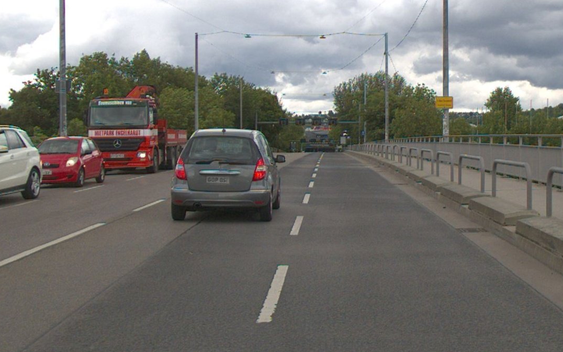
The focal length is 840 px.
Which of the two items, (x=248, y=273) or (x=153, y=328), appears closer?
(x=153, y=328)

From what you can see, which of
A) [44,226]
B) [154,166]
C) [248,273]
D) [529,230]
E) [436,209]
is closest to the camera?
[248,273]

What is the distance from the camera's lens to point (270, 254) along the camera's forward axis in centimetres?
1125

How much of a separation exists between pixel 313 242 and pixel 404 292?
161 inches

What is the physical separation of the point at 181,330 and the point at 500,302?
3.11 metres

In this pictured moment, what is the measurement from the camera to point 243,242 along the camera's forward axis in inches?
492

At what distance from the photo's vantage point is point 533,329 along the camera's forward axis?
690cm

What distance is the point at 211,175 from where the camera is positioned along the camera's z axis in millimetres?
14002

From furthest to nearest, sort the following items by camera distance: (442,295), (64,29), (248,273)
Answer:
(64,29) → (248,273) → (442,295)

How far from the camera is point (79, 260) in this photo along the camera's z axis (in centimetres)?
1072

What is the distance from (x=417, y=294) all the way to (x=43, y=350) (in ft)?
12.2

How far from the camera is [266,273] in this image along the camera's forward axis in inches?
383

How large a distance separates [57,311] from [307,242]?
5.34 metres

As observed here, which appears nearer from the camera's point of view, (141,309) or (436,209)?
(141,309)

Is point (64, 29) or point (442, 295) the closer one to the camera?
point (442, 295)

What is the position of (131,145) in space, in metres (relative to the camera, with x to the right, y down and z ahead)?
(-6.00, -1.18, 34.74)

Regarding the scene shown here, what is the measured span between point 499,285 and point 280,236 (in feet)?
16.4

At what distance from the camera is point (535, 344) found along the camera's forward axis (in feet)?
20.9

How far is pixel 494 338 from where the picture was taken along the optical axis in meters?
6.65

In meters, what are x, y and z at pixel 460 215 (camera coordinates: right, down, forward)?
(3.59, 0.76, 16.75)

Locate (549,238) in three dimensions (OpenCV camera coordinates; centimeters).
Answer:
(337, 76, 1043)

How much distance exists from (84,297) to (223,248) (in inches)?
142

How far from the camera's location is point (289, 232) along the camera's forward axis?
13.7 meters
